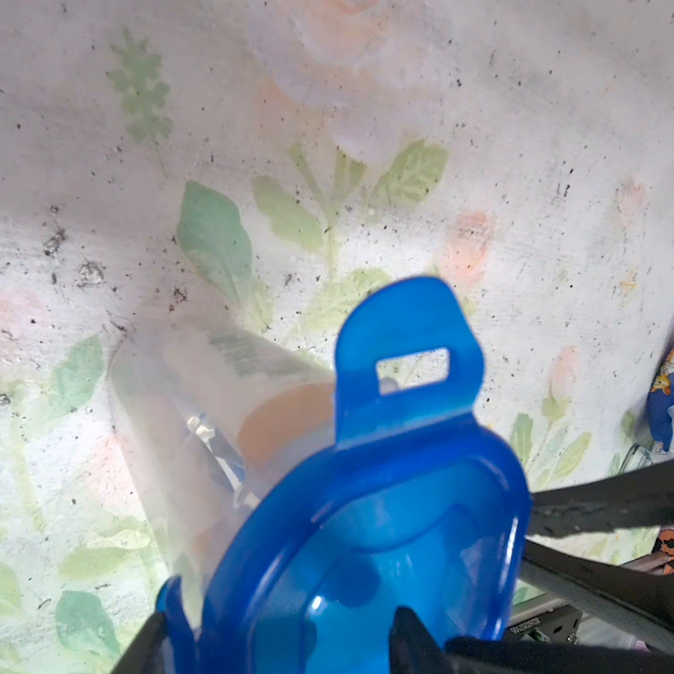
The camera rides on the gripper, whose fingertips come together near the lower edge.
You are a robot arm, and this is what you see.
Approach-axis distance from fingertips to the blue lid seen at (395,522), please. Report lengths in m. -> 0.013 m
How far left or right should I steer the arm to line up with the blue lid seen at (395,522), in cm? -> right 2.3 cm
